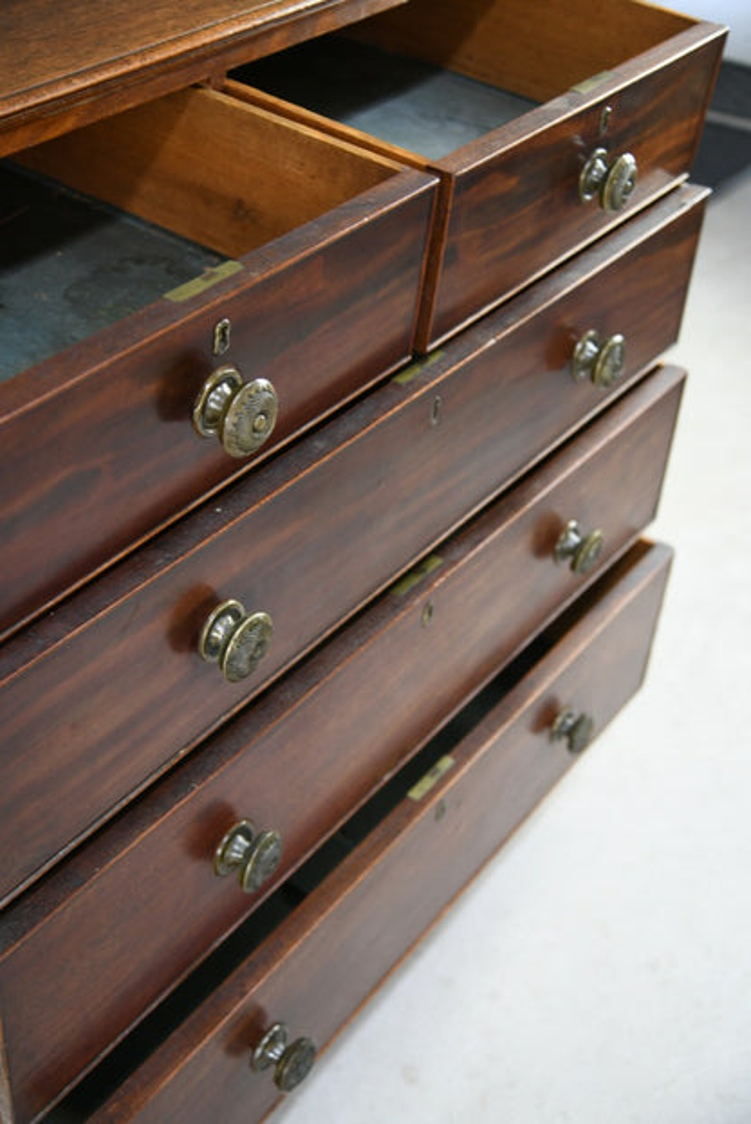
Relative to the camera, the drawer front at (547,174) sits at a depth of 174.7 centimetres.
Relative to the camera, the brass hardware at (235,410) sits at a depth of 151.6 centimetres.
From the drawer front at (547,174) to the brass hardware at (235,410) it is 38.5 centimetres.
